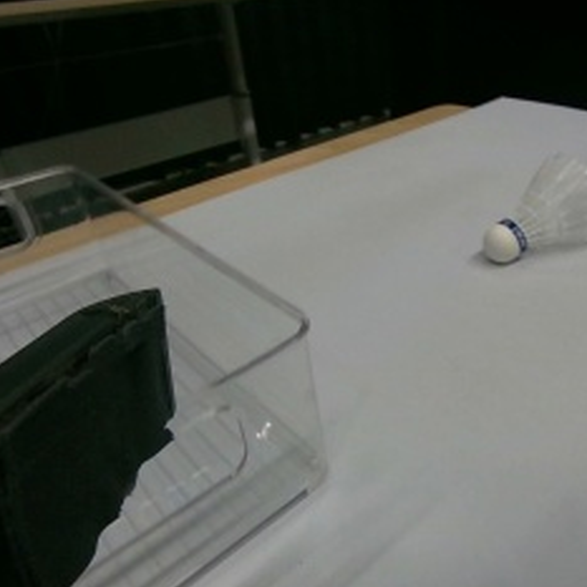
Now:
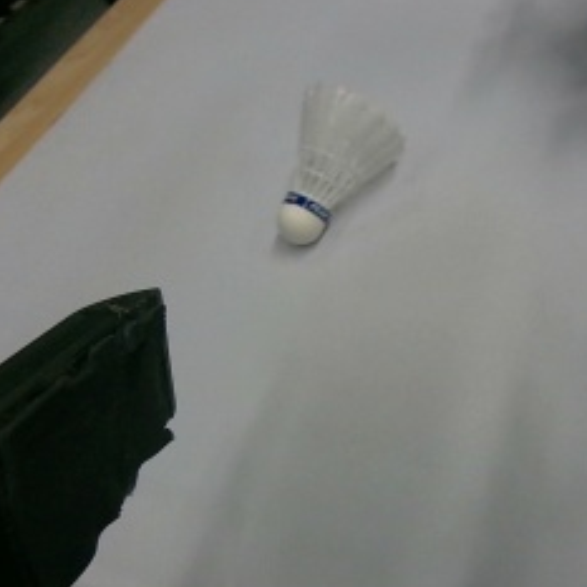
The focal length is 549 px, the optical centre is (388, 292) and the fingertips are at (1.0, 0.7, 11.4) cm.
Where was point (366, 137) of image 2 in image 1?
[581, 199]
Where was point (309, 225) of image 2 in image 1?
[510, 245]
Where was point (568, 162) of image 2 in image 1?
out of view
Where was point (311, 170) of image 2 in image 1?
[527, 207]
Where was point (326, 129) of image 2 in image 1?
[552, 183]
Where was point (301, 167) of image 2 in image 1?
[520, 205]
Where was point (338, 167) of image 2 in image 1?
[550, 213]
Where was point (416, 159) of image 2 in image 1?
out of view
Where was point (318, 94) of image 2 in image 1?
[556, 160]
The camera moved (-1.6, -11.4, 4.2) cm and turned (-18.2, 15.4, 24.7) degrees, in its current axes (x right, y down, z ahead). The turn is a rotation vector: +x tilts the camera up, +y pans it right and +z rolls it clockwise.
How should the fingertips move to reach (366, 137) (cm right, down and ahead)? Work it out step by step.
Match in image 1: (581, 199)
Lens distortion: small
Corrected for the turn = (581, 199) rotated by (18.2, -15.4, -24.7) degrees = (344, -33)
Parallax in y = -33 - 137 = -170 px
Pixels from centre = -33 - 292 = -325 px
Depth = (focal length * move down - pixels from centre * move ahead) / parallax = (549 * (-11.4) - (-325) * 4.2) / (-170) = (-6258.6 - (-1365)) / (-170) = -4893.6 / (-170) = 28.8 cm
Right of the camera = (x - centre x) * depth / focal length = (366 - 388) * 28.8 / 549 = -1.2 cm
Down from the camera = (y - centre y) * depth / focal length = (137 - 292) * 28.8 / 549 = -8.1 cm
Offset = (right, down, depth) - fingertips = (-1.2, -8.1, 28.8) - (1.0, 0.7, 11.4) = (-2.2, -8.8, 17.4) cm
Would the fingertips close on that exact spot? no
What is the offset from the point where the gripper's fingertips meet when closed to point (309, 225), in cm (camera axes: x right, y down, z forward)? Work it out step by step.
Match in image 1: (510, 245)
Lens distortion: small
Corrected for the turn = (510, 245) rotated by (18.2, -15.4, -24.7) degrees = (295, 46)
Parallax in y = 46 - 225 = -179 px
Pixels from centre = 46 - 292 = -246 px
Depth = (focal length * move down - pixels from centre * move ahead) / parallax = (549 * (-11.4) - (-246) * 4.2) / (-179) = (-6258.6 - (-1033.2)) / (-179) = -5225.4 / (-179) = 29.2 cm
Right of the camera = (x - centre x) * depth / focal length = (309 - 388) * 29.2 / 549 = -4.2 cm
Down from the camera = (y - centre y) * depth / focal length = (225 - 292) * 29.2 / 549 = -3.6 cm
Offset = (right, down, depth) - fingertips = (-4.2, -3.6, 29.2) - (1.0, 0.7, 11.4) = (-5.2, -4.3, 17.8) cm
Would the fingertips close on that exact spot? no
